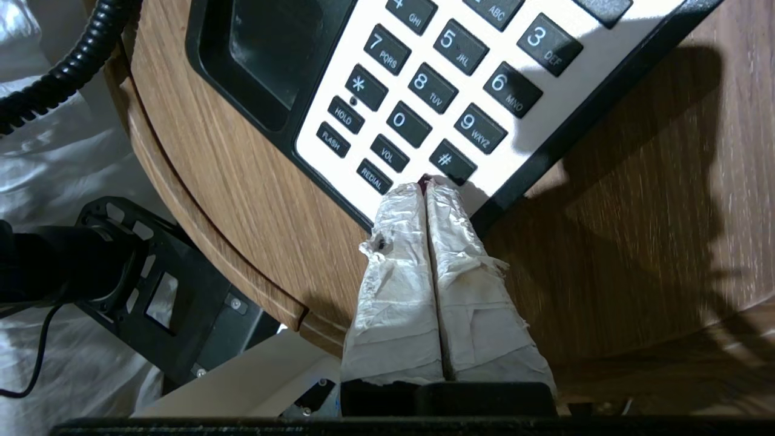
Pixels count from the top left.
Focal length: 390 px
**Question:** Suppose a toy car drives from the black phone handset straight to the photo's left side. Does it have to cross the middle of the photo?
1. no 2. yes
**Answer:** 1.

**Question:** If I add a logo on one half, which half keeps it off the keypad, left or right?
1. left 2. right
**Answer:** 1.

**Question:** For a viewer looking at a mirror reflection of this photo, which item sits on the left-hand side, the black phone handset or the keypad?
1. the black phone handset 2. the keypad
**Answer:** 2.

**Question:** If the black phone handset is ranked as more distant from the camera than the keypad, is that ranking wrong or correct?
1. wrong 2. correct
**Answer:** 2.

**Question:** Would the camera flash's light be weaker by the time it reached the keypad than at the black phone handset?
1. yes 2. no
**Answer:** 2.

